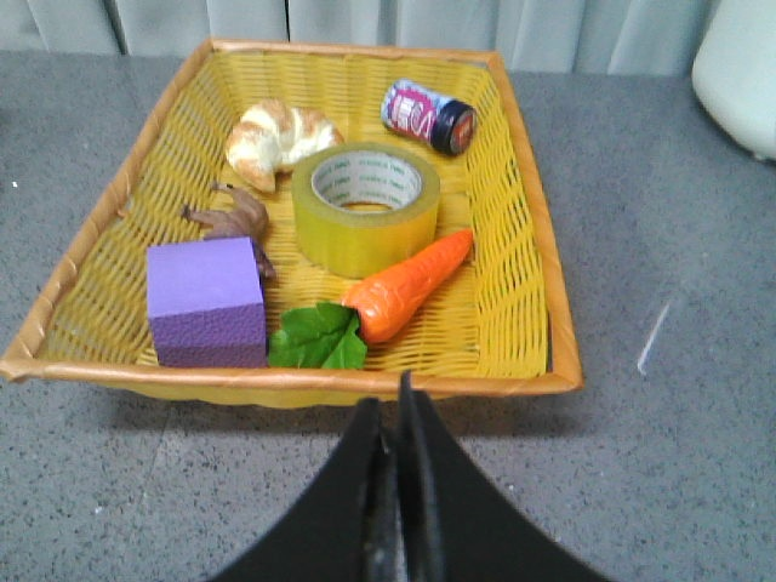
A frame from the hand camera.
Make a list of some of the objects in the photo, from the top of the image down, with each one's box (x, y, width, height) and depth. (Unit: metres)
- yellow tray: [0, 39, 582, 368], 0.371 m
- purple can: [381, 79, 96, 76], 0.517 m
- croissant: [226, 99, 117, 93], 0.491 m
- yellow tape roll: [292, 143, 148, 135], 0.495 m
- brown toy animal: [181, 182, 95, 97], 0.439 m
- orange carrot: [341, 229, 132, 115], 0.363 m
- purple box: [147, 238, 120, 129], 0.321 m

